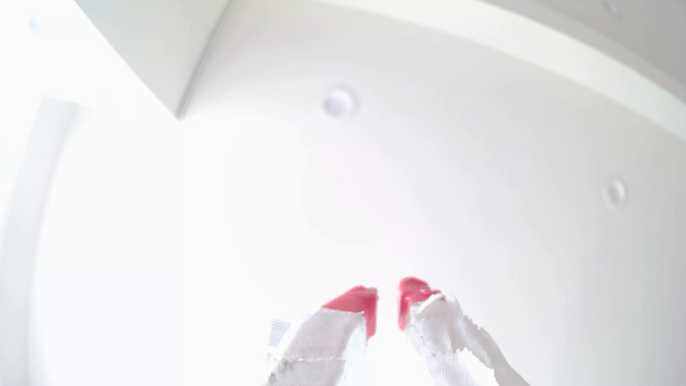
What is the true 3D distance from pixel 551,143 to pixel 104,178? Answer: 33.9 centimeters
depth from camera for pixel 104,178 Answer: 29.0 centimeters
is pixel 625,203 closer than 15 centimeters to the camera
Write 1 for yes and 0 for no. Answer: 0
